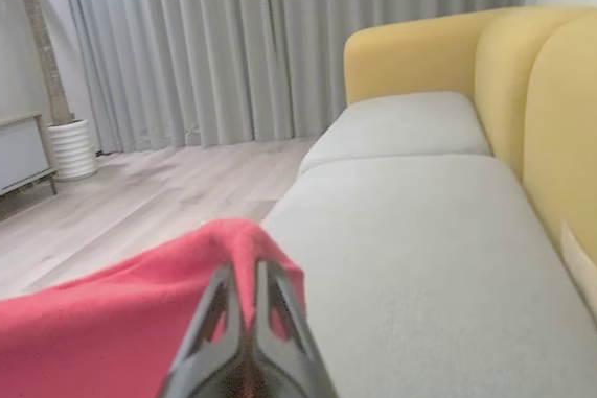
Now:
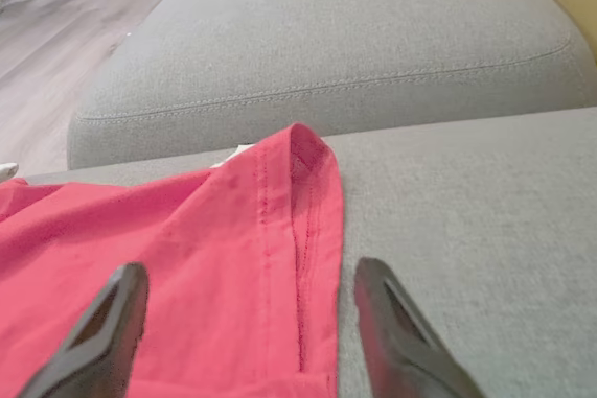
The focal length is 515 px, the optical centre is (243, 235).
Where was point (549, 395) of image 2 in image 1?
out of view
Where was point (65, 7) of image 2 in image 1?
[151, 179]
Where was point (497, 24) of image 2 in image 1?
out of view
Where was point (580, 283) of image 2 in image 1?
out of view
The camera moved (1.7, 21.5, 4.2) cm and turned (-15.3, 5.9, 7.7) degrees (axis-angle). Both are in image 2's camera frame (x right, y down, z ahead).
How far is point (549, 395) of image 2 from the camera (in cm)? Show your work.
Match in image 1: out of view, so can't triangulate
Depth ≈ 15.3 cm
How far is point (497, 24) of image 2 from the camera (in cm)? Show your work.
Match in image 1: out of view, so can't triangulate
Depth ≈ 47.7 cm
